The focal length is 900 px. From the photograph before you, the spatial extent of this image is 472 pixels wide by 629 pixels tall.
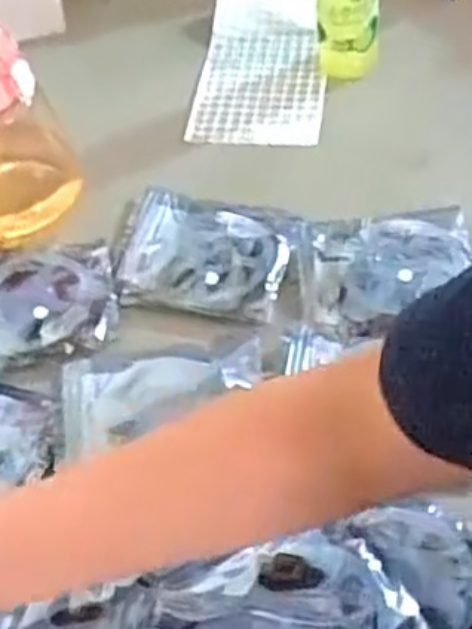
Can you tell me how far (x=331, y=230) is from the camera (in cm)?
74.5

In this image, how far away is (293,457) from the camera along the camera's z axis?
43.4 centimetres

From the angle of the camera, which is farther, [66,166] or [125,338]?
[66,166]

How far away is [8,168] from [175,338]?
0.719ft

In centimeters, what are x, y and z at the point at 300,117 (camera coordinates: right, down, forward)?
(6.2, -19.0, 86.4)

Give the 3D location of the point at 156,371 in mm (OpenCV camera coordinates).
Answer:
(-56, 40, 645)

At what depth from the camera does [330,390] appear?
0.440 m

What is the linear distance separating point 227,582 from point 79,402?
0.180m

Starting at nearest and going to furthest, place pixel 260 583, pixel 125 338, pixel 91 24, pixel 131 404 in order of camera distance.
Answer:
pixel 260 583 → pixel 131 404 → pixel 125 338 → pixel 91 24

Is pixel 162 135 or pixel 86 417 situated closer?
pixel 86 417

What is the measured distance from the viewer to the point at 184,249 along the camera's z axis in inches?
29.60

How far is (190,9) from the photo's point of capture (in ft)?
3.315

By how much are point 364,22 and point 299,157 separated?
14.0 centimetres

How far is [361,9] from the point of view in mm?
822

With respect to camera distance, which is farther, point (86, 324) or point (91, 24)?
point (91, 24)

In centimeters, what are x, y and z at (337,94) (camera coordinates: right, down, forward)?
(9.9, -21.5, 86.8)

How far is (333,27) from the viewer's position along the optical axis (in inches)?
32.79

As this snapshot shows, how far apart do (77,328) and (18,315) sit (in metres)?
0.050

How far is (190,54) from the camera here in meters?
0.977

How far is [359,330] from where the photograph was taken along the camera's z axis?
680 mm

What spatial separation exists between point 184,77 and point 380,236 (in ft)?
1.271

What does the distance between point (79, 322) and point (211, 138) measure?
0.793 ft

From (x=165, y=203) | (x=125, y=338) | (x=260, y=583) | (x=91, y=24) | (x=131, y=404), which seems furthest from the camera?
(x=91, y=24)
